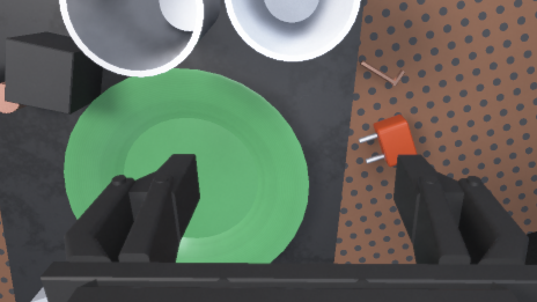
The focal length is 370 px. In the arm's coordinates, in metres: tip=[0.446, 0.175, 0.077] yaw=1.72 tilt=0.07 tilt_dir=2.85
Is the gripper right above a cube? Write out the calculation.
Cube: pixel (50, 73)
Going straight down, the gripper lands at: (292, 90)
Error right in the image ~ -0.159 m
Error up in the image ~ 0.025 m
Image right, in the arm's axes = (cos(yaw), sin(yaw)) = (cos(1.72), sin(1.72)) = (-0.149, 0.989)
Image up, in the arm's axes = (-sin(yaw), cos(yaw)) = (-0.989, -0.149)
Move = error right * image right + error up * image up = -0.159 * (-0.149, 0.989) + 0.025 * (-0.989, -0.149) = (-0.001, -0.161) m
Goal = tip + move = (0.446, 0.175) + (-0.001, -0.161) = (0.445, 0.014) m
Distance to move = sqrt((-0.001)**2 + (-0.161)**2) = 0.161 m
Lined up (within 0.02 m)? 0.161 >= 0.02, so no
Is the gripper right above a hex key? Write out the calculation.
Hex key: pixel (383, 74)
Going straight down, the gripper lands at: (292, 90)
Error right in the image ~ 0.071 m
Error up in the image ~ 0.014 m
Image right, in the arm's axes = (cos(yaw), sin(yaw)) = (cos(1.72), sin(1.72)) = (-0.149, 0.989)
Image up, in the arm's axes = (-sin(yaw), cos(yaw)) = (-0.989, -0.149)
Move = error right * image right + error up * image up = 0.071 * (-0.149, 0.989) + 0.014 * (-0.989, -0.149) = (-0.024, 0.068) m
Goal = tip + move = (0.446, 0.175) + (-0.024, 0.068) = (0.422, 0.243) m
Distance to move = sqrt((-0.024)**2 + 0.068**2) = 0.072 m
Lined up (within 0.02 m)? 0.072 >= 0.02, so no
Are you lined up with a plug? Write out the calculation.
Plug: pixel (391, 139)
Going straight down, the gripper lands at: (292, 90)
Error right in the image ~ 0.076 m
Error up in the image ~ -0.034 m
Image right, in the arm's axes = (cos(yaw), sin(yaw)) = (cos(1.72), sin(1.72)) = (-0.149, 0.989)
Image up, in the arm's axes = (-sin(yaw), cos(yaw)) = (-0.989, -0.149)
Move = error right * image right + error up * image up = 0.076 * (-0.149, 0.989) + (-0.034) * (-0.989, -0.149) = (0.022, 0.080) m
Goal = tip + move = (0.446, 0.175) + (0.022, 0.080) = (0.468, 0.255) m
Distance to move = sqrt(0.022**2 + 0.080**2) = 0.083 m
Lined up (within 0.02 m)? 0.083 >= 0.02, so no
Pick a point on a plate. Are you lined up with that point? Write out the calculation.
Plate: pixel (227, 149)
Going straight down, the gripper lands at: (292, 90)
Error right in the image ~ -0.054 m
Error up in the image ~ -0.048 m
Image right, in the arm's axes = (cos(yaw), sin(yaw)) = (cos(1.72), sin(1.72)) = (-0.149, 0.989)
Image up, in the arm's axes = (-sin(yaw), cos(yaw)) = (-0.989, -0.149)
Move = error right * image right + error up * image up = -0.054 * (-0.149, 0.989) + (-0.048) * (-0.989, -0.149) = (0.056, -0.046) m
Goal = tip + move = (0.446, 0.175) + (0.056, -0.046) = (0.502, 0.129) m
Distance to move = sqrt(0.056**2 + (-0.046)**2) = 0.072 m
Lined up (within 0.02 m)? 0.072 >= 0.02, so no
